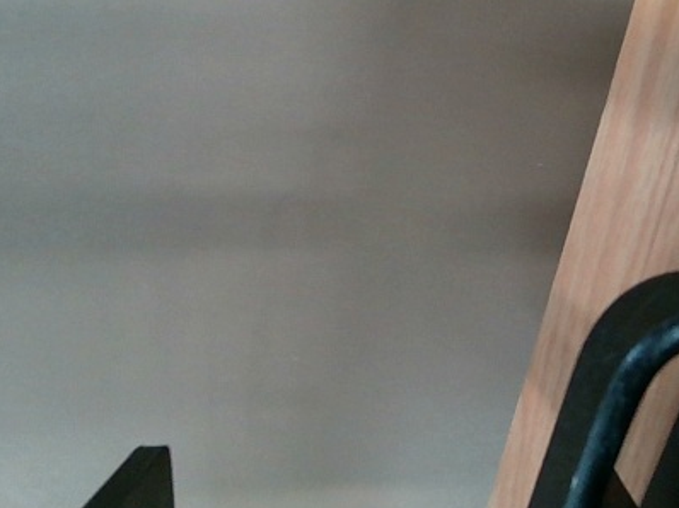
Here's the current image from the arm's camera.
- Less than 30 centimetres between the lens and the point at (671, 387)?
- yep
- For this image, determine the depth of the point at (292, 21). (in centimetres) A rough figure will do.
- approx. 33 centimetres
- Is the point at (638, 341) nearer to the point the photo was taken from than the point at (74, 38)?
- yep
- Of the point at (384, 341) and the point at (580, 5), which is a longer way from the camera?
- the point at (384, 341)
